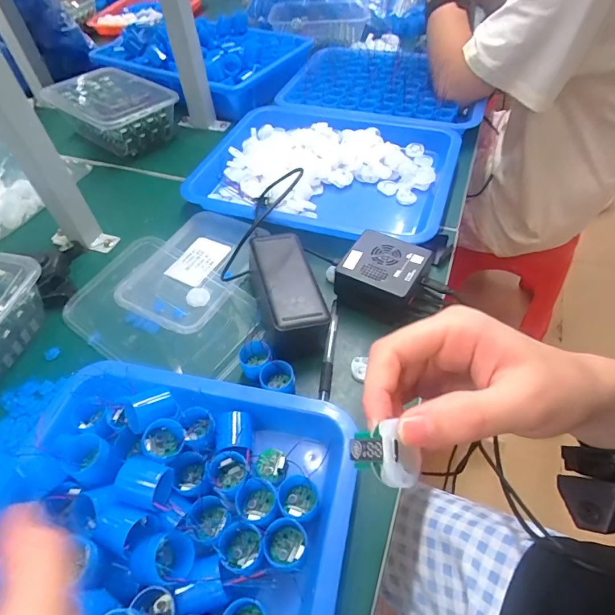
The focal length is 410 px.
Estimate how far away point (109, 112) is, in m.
0.647
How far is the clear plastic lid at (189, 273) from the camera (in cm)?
48.4
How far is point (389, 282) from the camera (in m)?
0.408
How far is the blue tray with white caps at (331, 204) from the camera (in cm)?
58.2
